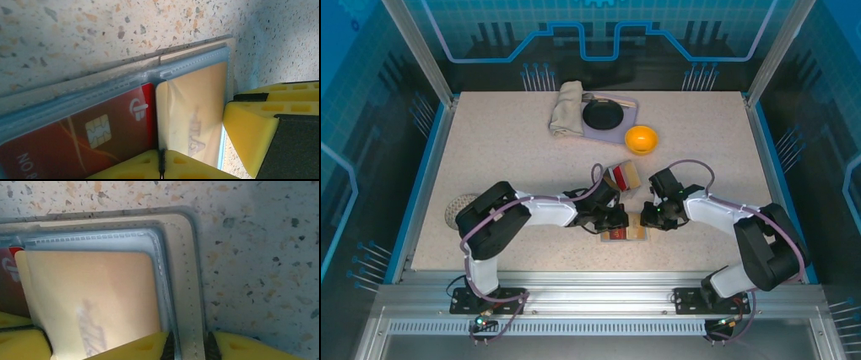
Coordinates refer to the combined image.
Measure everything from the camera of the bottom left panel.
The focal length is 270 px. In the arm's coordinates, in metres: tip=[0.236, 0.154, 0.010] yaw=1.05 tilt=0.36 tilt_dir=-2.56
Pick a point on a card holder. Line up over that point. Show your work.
Card holder: pixel (190, 283)
Where the gripper would land: (192, 342)
Error right in the picture ≈ -0.001 m
Error up in the picture ≈ 0.021 m
Picture right, in the arm's axes = (cos(yaw), sin(yaw)) = (cos(1.05), sin(1.05)) = (0.498, 0.867)
Picture up, in the arm's axes = (-sin(yaw), cos(yaw)) = (-0.867, 0.498)
Move = error right × picture right + error up × picture up = -0.001 × (0.498, 0.867) + 0.021 × (-0.867, 0.498) = (-0.019, 0.010) m
New position = tip + move = (0.236, 0.154) + (-0.019, 0.010) = (0.217, 0.164) m
Length of the move = √((-0.019)² + 0.010²) = 0.021 m
Already lined up (within 0.02 m)? 0.021 ≥ 0.02, so no
